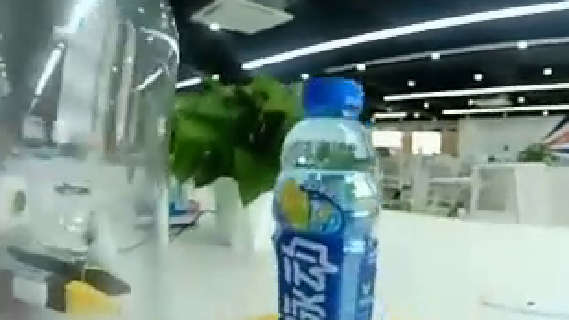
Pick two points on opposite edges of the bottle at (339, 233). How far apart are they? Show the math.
Physical size: about 6.2 cm
Edges: (275, 233), (376, 233)
Apparent size = 376 - 275 = 101 px
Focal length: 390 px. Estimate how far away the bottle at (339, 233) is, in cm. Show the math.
Depth = focal length * physical size / apparent size = 390 * 6.2 / 101 = 23.9 cm
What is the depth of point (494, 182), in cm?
198.3
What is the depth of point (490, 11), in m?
3.587
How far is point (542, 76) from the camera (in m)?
4.746
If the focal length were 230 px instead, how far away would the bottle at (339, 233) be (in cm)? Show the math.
Depth = focal length * physical size / apparent size = 230 * 6.2 / 101 = 14.1 cm
